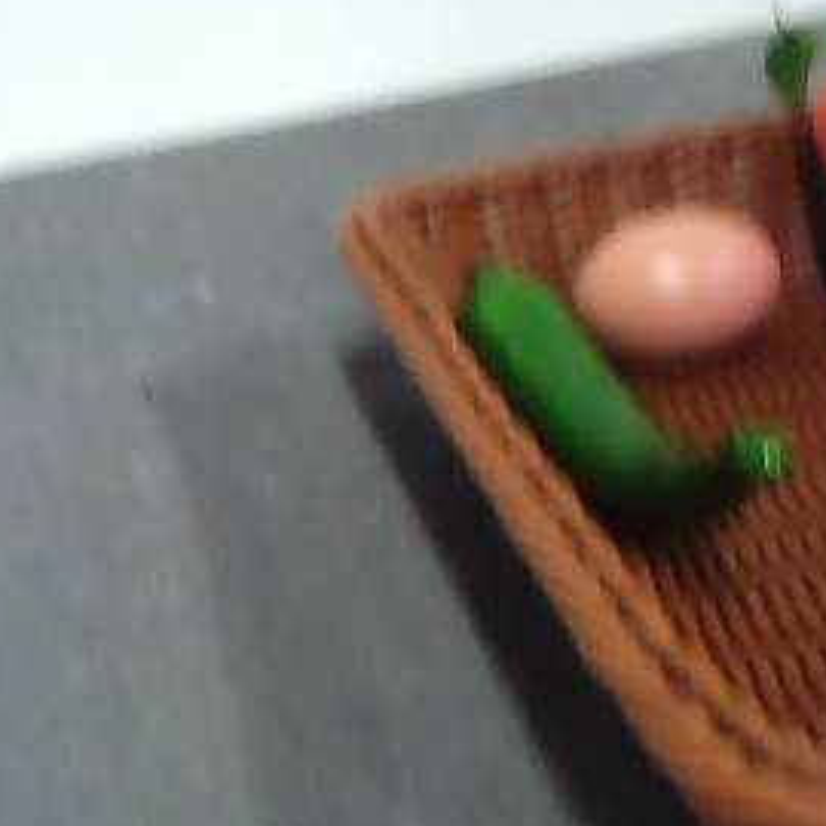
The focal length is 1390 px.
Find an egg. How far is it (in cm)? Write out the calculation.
Position in the image: (680, 279)
Endpoints: (573, 282), (778, 282)
Size in pixels = 778 − 573 = 205 px
Actual size ≈ 5.9 cm
Depth = focal length × actual size ÷ size in pixels = 1390 × 5.9 ÷ 205 = 40.0 cm
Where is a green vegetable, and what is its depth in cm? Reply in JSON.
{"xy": [539, 350], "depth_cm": 37.8}
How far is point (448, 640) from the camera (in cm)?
35.3
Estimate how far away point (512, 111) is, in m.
0.707
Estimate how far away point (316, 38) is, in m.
0.734
